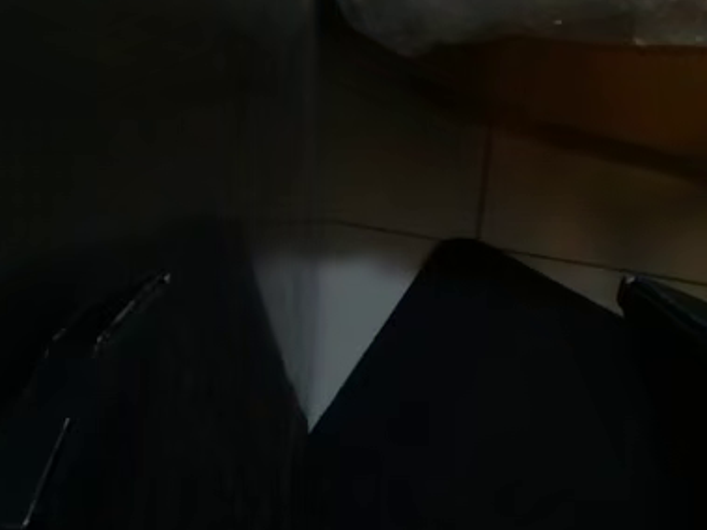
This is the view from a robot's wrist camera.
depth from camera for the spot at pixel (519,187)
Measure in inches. 35.1 inches
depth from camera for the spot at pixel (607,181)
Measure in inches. 35.5 inches
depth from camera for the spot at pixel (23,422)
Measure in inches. 2.9 inches
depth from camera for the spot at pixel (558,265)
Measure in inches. 33.2 inches
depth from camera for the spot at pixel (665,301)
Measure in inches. 3.8 inches
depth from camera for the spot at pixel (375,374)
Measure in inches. 30.1 inches
